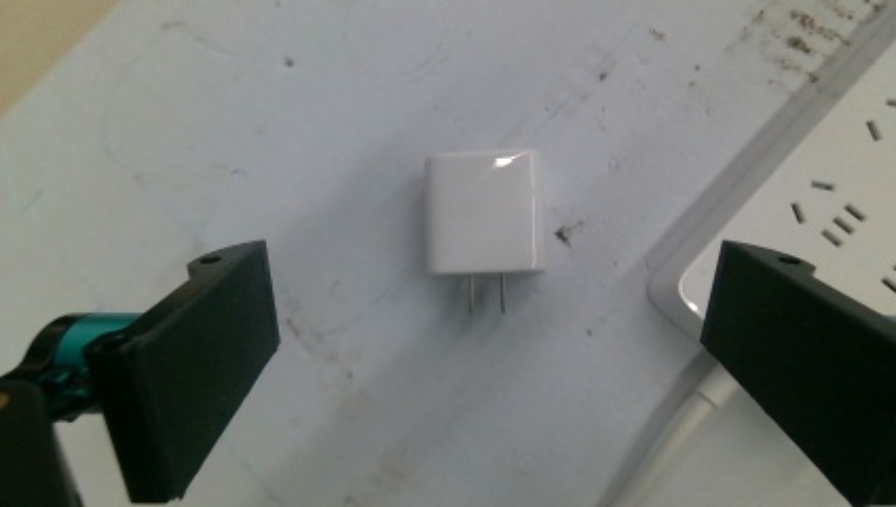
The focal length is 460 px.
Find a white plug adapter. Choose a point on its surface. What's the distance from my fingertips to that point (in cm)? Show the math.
Where the fingertips would meet: at (489, 261), depth ≈ 11.2 cm
White plug adapter: at (484, 212), depth ≈ 17.6 cm
Ahead = object depth - fingertip depth = 17.6 - 11.2 = 6.4 cm
Right of the fingertips ≈ 0.4 cm
Down from the fingertips ≈ -1.8 cm
Distance = √(ahead² + right² + down²) = √(6.4² + 0.4² + (-1.8)²) = 6.7 cm
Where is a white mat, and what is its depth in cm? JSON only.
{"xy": [315, 127], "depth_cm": 21.4}
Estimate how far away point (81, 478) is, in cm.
20.2
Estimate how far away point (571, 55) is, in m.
0.209
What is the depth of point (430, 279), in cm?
20.0
